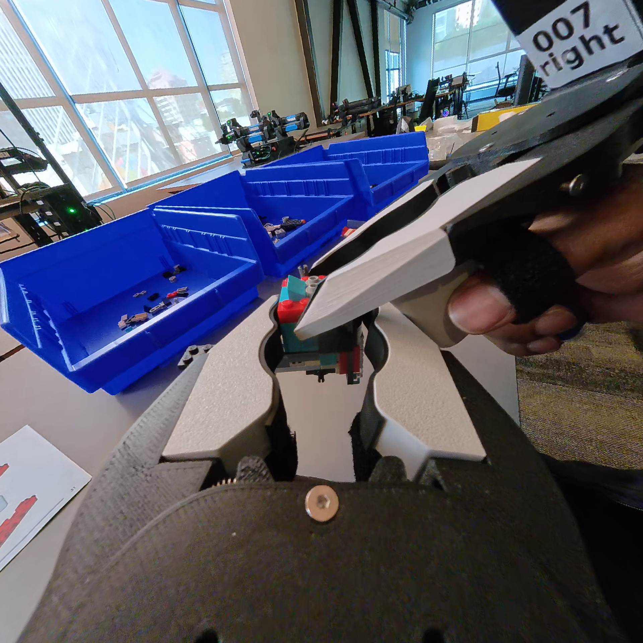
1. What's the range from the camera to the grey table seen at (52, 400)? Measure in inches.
11.0
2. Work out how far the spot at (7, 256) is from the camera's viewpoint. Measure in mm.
1693
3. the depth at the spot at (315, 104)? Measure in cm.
487.9
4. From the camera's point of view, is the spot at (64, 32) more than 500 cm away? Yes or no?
No.
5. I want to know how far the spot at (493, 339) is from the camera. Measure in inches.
6.3
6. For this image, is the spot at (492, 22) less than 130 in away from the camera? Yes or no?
No.
